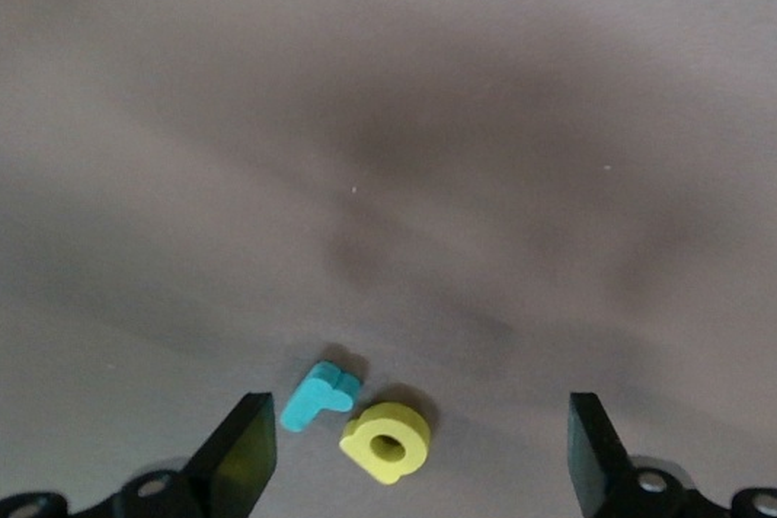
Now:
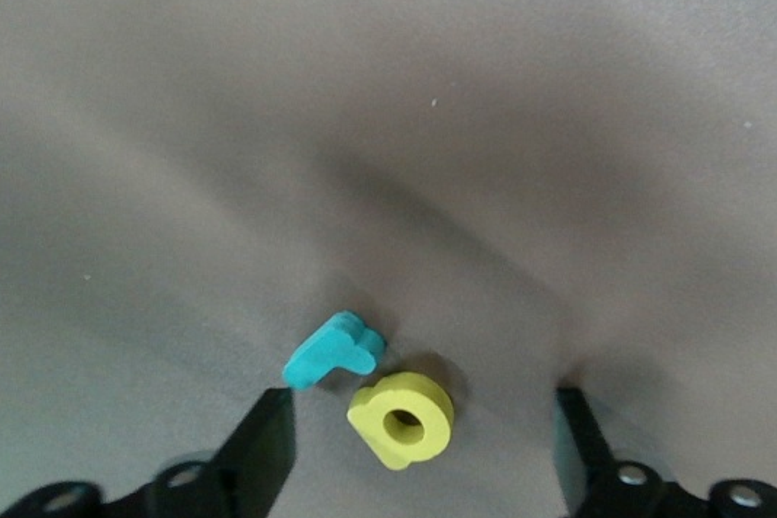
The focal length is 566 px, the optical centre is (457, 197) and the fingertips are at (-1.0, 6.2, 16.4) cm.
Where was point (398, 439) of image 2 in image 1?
[385, 459]
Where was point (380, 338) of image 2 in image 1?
[356, 379]
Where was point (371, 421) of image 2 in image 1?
[360, 446]
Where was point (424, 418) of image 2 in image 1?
[403, 439]
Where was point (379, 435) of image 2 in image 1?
[368, 457]
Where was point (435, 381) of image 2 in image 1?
[409, 407]
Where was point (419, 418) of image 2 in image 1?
[399, 439]
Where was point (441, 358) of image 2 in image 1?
[410, 387]
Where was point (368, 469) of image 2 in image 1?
[361, 487]
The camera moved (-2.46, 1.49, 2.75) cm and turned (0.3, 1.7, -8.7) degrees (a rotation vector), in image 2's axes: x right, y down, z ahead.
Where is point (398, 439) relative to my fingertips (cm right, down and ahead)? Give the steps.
Match in image 1: (385, 459)
Lens distortion: small
Without the rotation = (385, 459) rotated by (-0.3, -1.7, 8.7) degrees = (328, 449)
Parallax in x = 328 - 398 = -70 px
Pixels from centre = 328 - 457 = -129 px
Depth = (focal length · move right - pixels from centre · move ahead) / parallax = (566 · (-2.46) - (-129) · 2.75) / (-70) = (-1392.36 - (-354.75)) / (-70) = -1037.61 / (-70) = 14.8 cm
Right of the camera = (x - centre x) · depth / focal length = (398 - 457) · 14.8 / 566 = -1.5 cm
Down from the camera = (y - centre y) · depth / focal length = (439 - 197) · 14.8 / 566 = 6.3 cm
Offset = (right, down, depth) - fingertips = (-1.5, 6.3, 14.8) - (-1.0, 6.2, 16.4) = (-0.5, 0.1, -1.6) cm
Would the fingertips close on that exact spot? yes
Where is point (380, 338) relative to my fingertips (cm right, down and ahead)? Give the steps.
Match in image 1: (356, 379)
Lens distortion: small
Without the rotation = (356, 379) rotated by (-0.3, -1.7, 8.7) degrees = (312, 365)
Parallax in x = 312 - 380 = -68 px
Pixels from centre = 312 - 457 = -145 px
Depth = (focal length · move right - pixels from centre · move ahead) / parallax = (566 · (-2.46) - (-145) · 2.75) / (-68) = (-1392.36 - (-398.75)) / (-68) = -993.61 / (-68) = 14.6 cm
Right of the camera = (x - centre x) · depth / focal length = (380 - 457) · 14.6 / 566 = -2.0 cm
Down from the camera = (y - centre y) · depth / focal length = (338 - 197) · 14.6 / 566 = 3.6 cm
Offset = (right, down, depth) - fingertips = (-2.0, 3.6, 14.6) - (-1.0, 6.2, 16.4) = (-1.0, -2.6, -1.8) cm
Would the fingertips close on that exact spot? no
